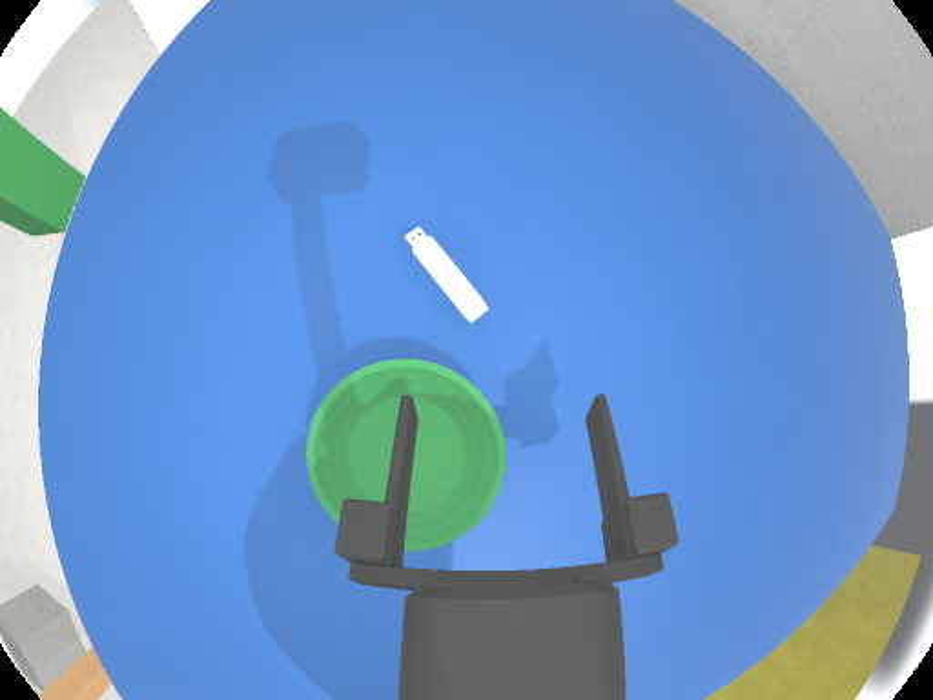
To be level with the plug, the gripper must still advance 0.047 meters.
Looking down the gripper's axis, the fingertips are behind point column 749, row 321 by 0.076 meters.
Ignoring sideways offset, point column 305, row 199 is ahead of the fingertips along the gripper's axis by 0.072 meters.
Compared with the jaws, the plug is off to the left.
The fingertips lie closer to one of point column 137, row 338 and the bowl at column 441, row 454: the bowl.
